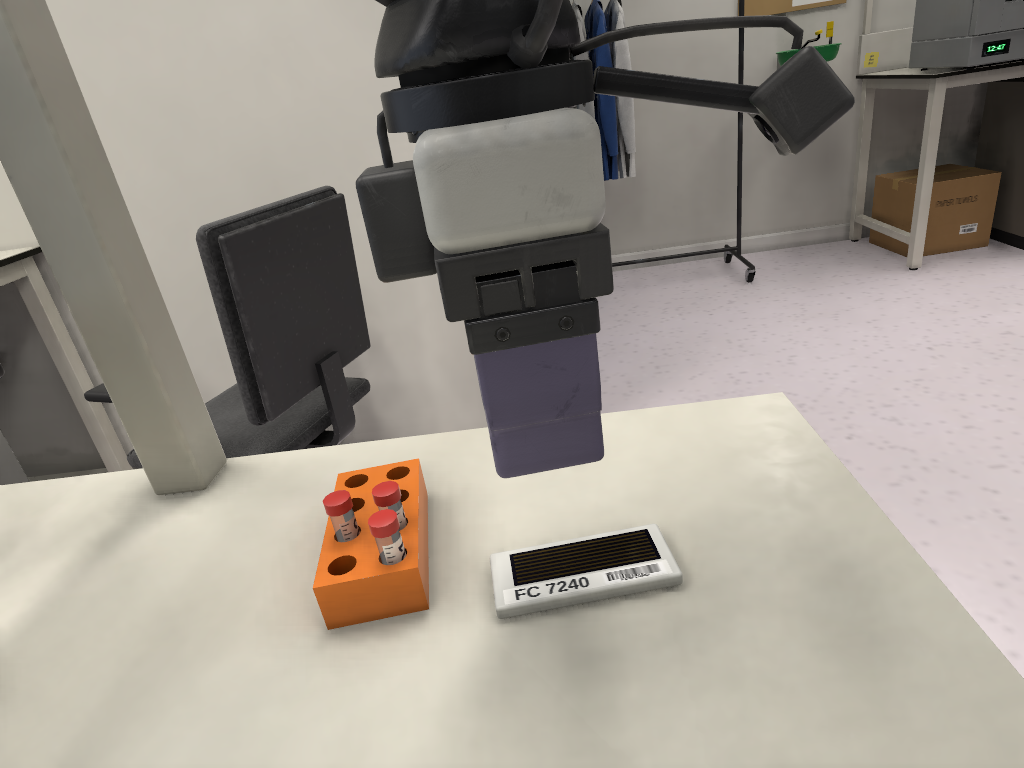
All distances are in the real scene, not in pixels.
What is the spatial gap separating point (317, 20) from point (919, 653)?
1807 mm

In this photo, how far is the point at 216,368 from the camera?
6.620 feet

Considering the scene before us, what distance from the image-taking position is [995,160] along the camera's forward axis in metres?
3.313

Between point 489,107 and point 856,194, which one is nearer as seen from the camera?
point 489,107

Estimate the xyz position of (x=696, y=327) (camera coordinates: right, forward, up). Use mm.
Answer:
(849, 2923, 260)

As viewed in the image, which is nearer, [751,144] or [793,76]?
[793,76]

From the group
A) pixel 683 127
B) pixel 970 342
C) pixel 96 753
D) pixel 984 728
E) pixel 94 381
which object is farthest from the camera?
pixel 683 127

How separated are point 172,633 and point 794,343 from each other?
105.23 inches

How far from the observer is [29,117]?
354 millimetres

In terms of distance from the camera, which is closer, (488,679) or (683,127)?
(488,679)

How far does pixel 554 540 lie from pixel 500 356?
0.189 m

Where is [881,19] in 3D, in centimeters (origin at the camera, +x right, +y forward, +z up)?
(192.9, 331.5, 190.3)

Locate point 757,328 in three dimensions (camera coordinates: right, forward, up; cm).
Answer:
(108.8, 281.5, 24.6)

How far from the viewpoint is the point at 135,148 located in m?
1.734

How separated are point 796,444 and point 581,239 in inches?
11.36

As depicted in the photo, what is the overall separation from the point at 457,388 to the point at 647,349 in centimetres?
107.9

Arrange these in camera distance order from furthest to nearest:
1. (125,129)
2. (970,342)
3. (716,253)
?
(716,253)
(970,342)
(125,129)

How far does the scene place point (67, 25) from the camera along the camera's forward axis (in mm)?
1608

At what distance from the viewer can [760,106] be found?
198mm

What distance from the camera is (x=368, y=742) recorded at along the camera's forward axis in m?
0.262

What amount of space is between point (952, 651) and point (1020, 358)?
8.456 feet

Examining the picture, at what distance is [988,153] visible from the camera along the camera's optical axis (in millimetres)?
3357

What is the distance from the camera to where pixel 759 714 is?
0.818 feet
